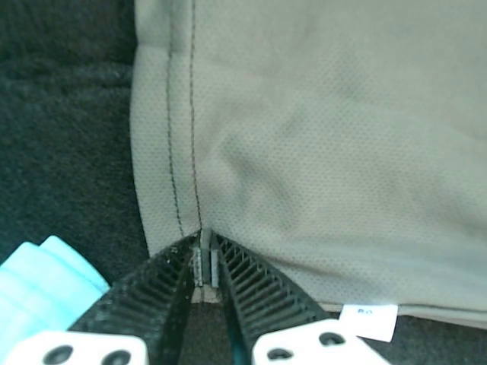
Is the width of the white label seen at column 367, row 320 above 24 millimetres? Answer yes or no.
no
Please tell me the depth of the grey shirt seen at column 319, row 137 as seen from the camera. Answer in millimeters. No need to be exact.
143 millimetres
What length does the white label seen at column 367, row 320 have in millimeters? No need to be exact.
24 millimetres
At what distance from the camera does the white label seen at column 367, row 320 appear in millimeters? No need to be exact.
154 millimetres
